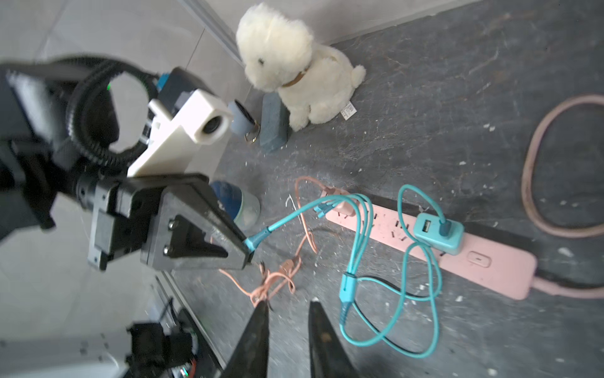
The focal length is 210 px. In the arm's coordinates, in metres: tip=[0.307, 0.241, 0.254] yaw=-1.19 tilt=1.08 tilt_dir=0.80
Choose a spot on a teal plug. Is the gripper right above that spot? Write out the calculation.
Teal plug: at (441, 235)
Where the gripper would land: (407, 309)
Error right in the picture ≈ 0.059 m
Error up in the picture ≈ 0.061 m
Picture right, in the arm's axes = (cos(yaw), sin(yaw)) = (cos(-1.19), sin(-1.19)) = (0.372, -0.928)
Picture up, in the arm's axes = (-sin(yaw), cos(yaw)) = (0.928, 0.372)
Move = error right × picture right + error up × picture up = 0.059 × (0.372, -0.928) + 0.061 × (0.928, 0.372) = (0.079, -0.032) m
New position = tip + move = (0.307, 0.241) + (0.079, -0.032) = (0.386, 0.209) m
Length of the move = √(0.079² + (-0.032)²) = 0.085 m
Lined up (within 0.02 m)? 0.085 ≥ 0.02, so no
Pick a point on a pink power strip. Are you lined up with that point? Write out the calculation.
Pink power strip: at (500, 266)
Where the gripper would land: (407, 309)
Error right in the picture ≈ 0.098 m
Error up in the picture ≈ 0.036 m
Picture right, in the arm's axes = (cos(yaw), sin(yaw)) = (cos(-1.19), sin(-1.19)) = (0.372, -0.928)
Picture up, in the arm's axes = (-sin(yaw), cos(yaw)) = (0.928, 0.372)
Move = error right × picture right + error up × picture up = 0.098 × (0.372, -0.928) + 0.036 × (0.928, 0.372) = (0.070, -0.078) m
New position = tip + move = (0.307, 0.241) + (0.070, -0.078) = (0.377, 0.163) m
Length of the move = √(0.070² + (-0.078)²) = 0.105 m
Lined up (within 0.02 m)? 0.105 ≥ 0.02, so no
